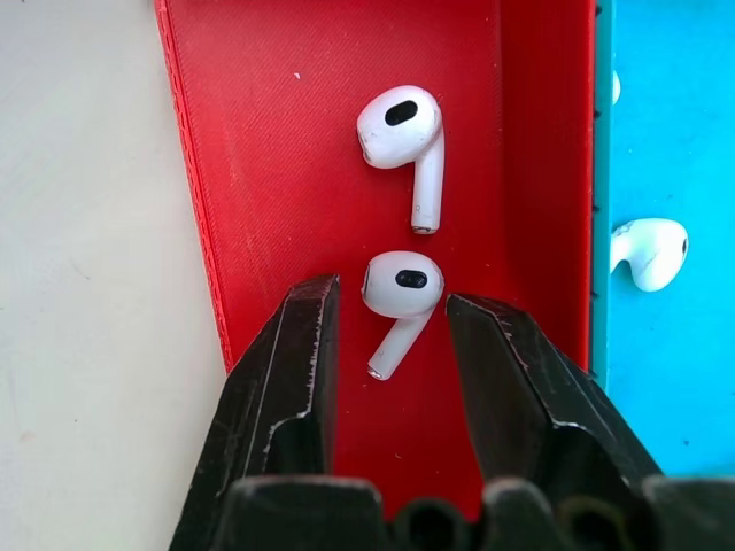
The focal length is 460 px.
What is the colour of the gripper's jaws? The gripper's jaws are black.
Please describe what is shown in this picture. The picture shows a black gripper reaching into a red tray that holds two white earbuds, with a blue tray containing further white items to its right and a pale surface to its left.
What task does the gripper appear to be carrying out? The gripper appears to be positioned to pick up a wireless earbud from a tray.
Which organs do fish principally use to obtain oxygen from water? Their gills
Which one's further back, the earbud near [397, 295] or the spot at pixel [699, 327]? spot at pixel [699, 327]
